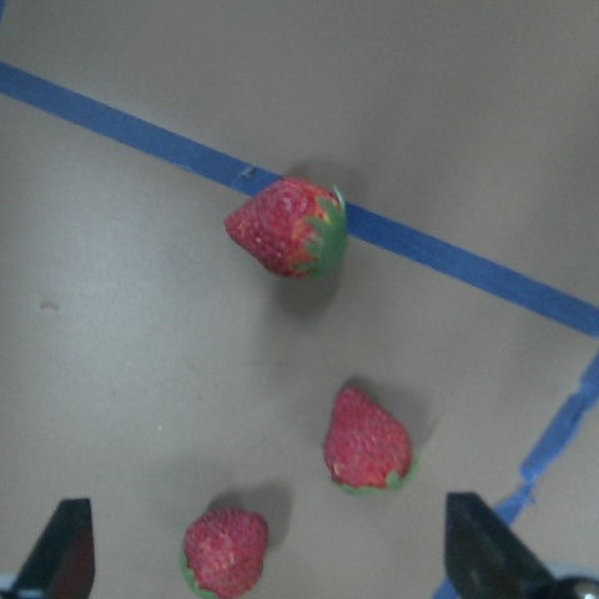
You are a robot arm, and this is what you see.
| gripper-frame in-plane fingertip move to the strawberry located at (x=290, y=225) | right: 0.8 cm and up: 7.9 cm |
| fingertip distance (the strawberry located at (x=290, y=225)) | 8.2 cm |
